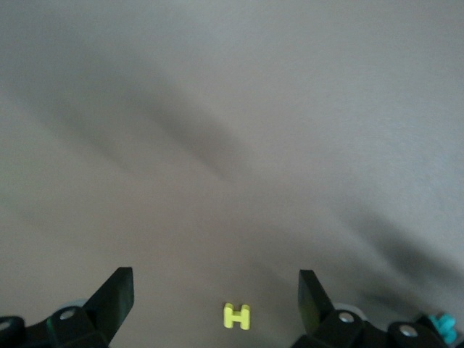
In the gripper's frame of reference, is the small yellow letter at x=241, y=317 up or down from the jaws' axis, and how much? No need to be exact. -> Down: 12 centimetres.
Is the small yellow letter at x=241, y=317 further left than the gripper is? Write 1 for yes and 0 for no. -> 0
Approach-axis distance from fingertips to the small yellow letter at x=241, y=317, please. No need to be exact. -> 16 centimetres.
